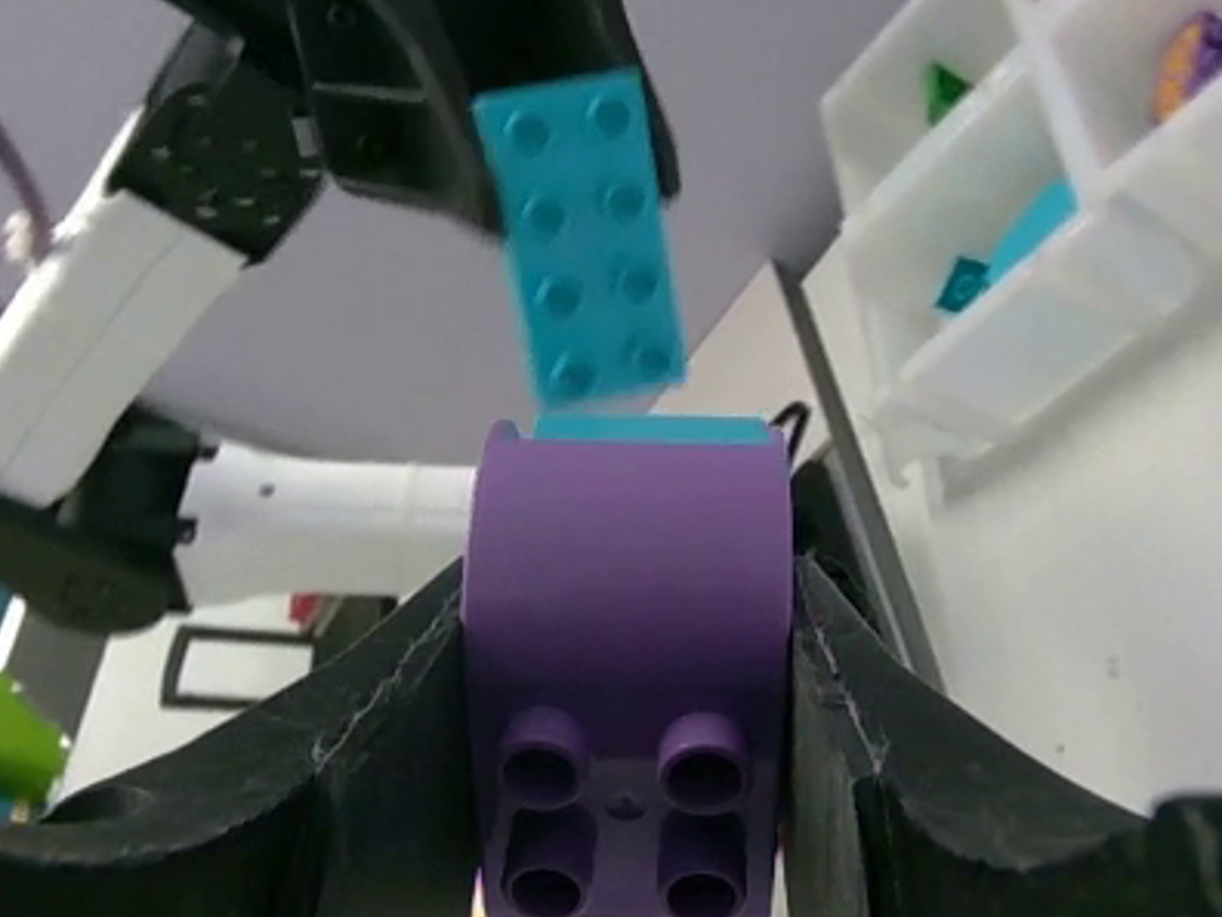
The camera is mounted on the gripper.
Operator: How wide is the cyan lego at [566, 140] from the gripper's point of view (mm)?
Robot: 30 millimetres
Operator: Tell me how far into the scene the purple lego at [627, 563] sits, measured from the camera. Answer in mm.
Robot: 117 millimetres
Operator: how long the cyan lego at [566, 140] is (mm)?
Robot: 59 millimetres
